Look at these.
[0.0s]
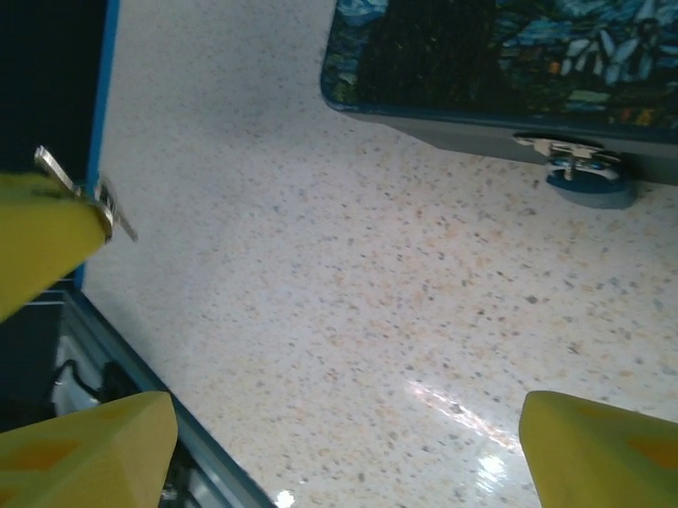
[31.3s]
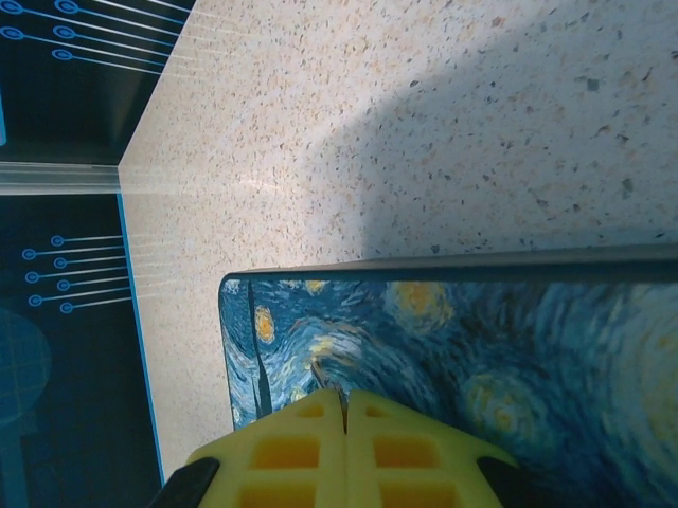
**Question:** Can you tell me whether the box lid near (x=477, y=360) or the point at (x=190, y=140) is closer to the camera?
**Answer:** The box lid near (x=477, y=360).

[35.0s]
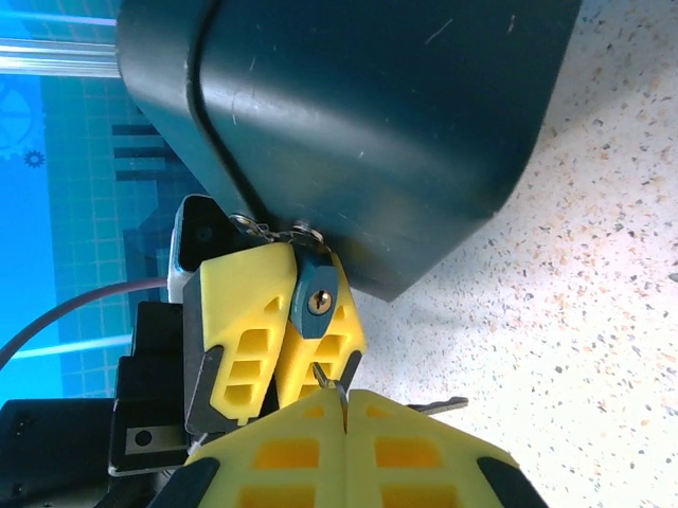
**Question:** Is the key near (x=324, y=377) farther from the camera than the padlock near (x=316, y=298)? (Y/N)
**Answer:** Y.

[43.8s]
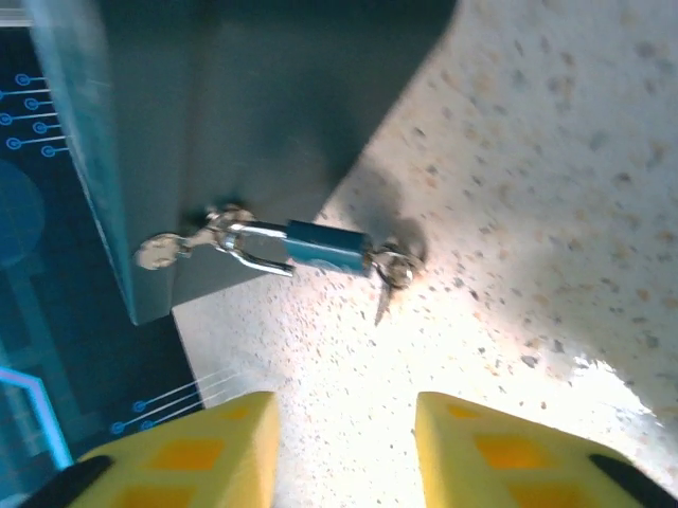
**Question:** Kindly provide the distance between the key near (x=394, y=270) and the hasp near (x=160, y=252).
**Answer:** Around 2.8 inches.

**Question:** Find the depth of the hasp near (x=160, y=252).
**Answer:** Around 4.8 inches.

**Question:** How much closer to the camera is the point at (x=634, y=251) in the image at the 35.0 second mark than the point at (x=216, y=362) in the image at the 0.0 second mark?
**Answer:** 7.0 inches.

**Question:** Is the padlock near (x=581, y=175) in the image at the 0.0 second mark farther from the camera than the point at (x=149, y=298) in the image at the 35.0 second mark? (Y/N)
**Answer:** N.

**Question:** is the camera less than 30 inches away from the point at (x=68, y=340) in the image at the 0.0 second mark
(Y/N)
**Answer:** Y.

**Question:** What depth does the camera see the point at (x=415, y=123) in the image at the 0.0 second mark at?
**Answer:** Around 5.2 inches.

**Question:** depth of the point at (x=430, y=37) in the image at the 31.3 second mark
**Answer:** Around 6.5 inches.

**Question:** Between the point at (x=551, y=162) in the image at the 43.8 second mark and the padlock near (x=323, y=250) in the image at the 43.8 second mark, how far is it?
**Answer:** Around 2.5 inches.

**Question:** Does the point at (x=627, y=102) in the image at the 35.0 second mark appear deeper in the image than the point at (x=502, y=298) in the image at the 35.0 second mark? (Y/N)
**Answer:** N.

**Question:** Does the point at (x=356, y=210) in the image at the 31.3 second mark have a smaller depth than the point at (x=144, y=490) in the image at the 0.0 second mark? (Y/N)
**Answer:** N.

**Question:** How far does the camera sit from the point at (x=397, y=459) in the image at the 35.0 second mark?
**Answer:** Around 2.9 inches.

